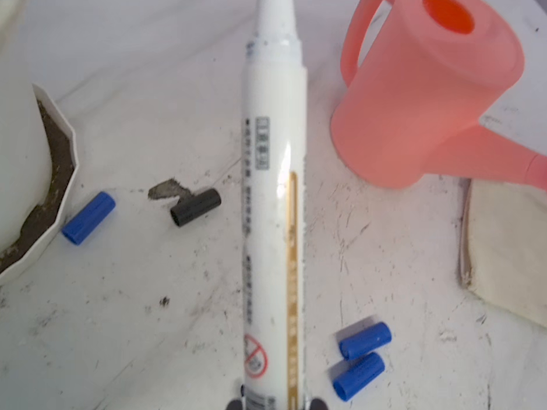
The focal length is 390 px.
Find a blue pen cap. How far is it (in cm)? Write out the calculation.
Location: (368, 367)
Opposite edges: (336, 393), (380, 357)
Span in the image = √((380 − 336)² + (393 − 357)²) = 57 px
Real span ≈ 3.6 cm
Depth = focal length × real span ÷ span in the image = 390 × 3.6 ÷ 57 = 24.6 cm
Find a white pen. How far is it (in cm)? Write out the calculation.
Location: (275, 102)
Opposite edges: (243, 246), (303, 246)
Span in the image = 303 − 243 = 60 px
Real span ≈ 1.2 cm
Depth = focal length × real span ÷ span in the image = 390 × 1.2 ÷ 60 = 7.8 cm
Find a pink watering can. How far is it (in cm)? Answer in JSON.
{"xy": [442, 64], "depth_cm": 24.3}
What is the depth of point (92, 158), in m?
0.279
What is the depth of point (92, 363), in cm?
22.2
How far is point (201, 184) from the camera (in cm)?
29.2
